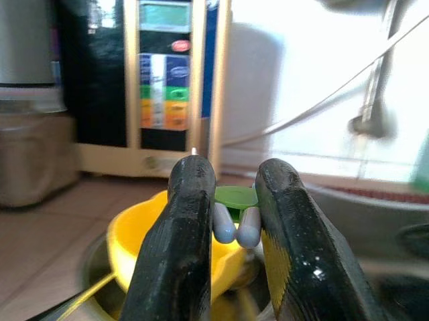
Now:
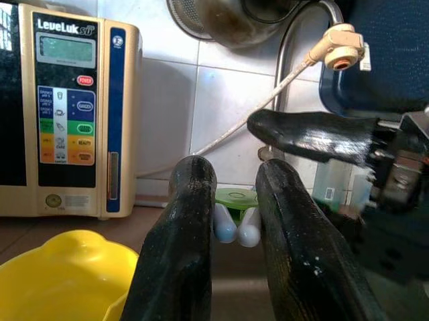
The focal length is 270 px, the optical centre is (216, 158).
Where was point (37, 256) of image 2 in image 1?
[145, 209]
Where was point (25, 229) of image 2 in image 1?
[127, 186]
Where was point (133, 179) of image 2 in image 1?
[220, 147]
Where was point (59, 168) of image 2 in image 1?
[156, 132]
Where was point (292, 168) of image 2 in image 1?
on the gripper
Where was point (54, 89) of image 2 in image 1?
[153, 56]
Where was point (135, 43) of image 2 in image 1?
[228, 4]
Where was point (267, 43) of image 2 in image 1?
out of view
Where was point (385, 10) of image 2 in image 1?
out of view
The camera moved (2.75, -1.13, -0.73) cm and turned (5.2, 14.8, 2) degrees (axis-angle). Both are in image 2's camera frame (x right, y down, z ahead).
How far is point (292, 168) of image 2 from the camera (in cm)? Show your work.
Match in image 1: it moves with the camera, so can't triangulate
Estimated depth ≈ 9.4 cm
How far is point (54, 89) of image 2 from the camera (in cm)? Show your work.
Match in image 1: (153, 56)
Lens distortion: small
Corrected for the turn = (153, 56) rotated by (-5.2, -14.8, -2) degrees = (73, 78)
Disparity in x = 73 − 54 = 19 px
Pixels from centre = 73 − 216 = -143 px
Depth = (focal length × move right − pixels from centre × move ahead) ÷ disparity = (270 × 2.75 − (-143) × (-0.73)) ÷ 19 = (742.5 − 104.39) ÷ 19 = 638.11 ÷ 19 = 33.6 cm
